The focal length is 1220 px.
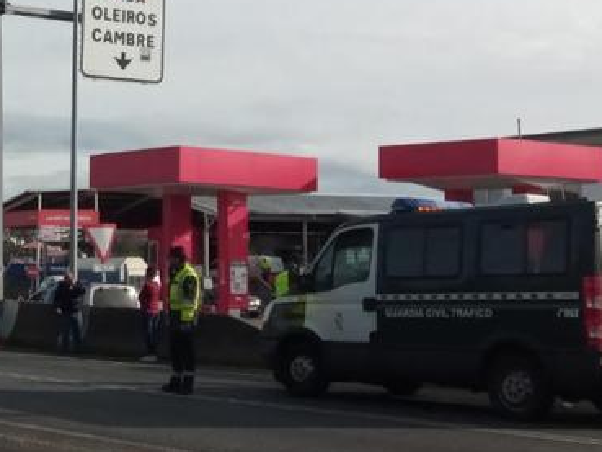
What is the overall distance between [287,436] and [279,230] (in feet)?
167

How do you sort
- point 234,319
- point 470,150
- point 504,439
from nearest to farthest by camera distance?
point 504,439 → point 234,319 → point 470,150

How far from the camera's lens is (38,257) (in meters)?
49.6

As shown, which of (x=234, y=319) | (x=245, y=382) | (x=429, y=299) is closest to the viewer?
(x=429, y=299)

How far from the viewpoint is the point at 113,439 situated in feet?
34.9

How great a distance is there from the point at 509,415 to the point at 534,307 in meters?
1.18

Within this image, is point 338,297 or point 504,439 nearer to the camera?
point 504,439

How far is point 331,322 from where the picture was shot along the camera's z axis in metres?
14.7

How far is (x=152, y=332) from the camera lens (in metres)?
22.3

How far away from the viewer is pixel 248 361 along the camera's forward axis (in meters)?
20.7

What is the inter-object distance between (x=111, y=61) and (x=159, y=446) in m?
11.9

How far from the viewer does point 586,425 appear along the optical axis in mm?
12851

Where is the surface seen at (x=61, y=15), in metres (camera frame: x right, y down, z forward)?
(-4.74, -4.17, 23.86)

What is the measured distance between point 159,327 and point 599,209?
1151 cm

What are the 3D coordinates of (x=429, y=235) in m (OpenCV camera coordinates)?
(1.43, 0.11, 13.82)

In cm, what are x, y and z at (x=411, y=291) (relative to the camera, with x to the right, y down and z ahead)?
(123, 73, 1385)

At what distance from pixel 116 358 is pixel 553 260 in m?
12.0

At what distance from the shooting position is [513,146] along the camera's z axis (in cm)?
3035

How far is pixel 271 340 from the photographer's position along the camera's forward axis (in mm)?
15354

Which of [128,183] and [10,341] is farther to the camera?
[128,183]

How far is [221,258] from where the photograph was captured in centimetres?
3266

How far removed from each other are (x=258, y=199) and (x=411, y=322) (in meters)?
36.7

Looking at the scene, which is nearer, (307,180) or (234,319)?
(234,319)
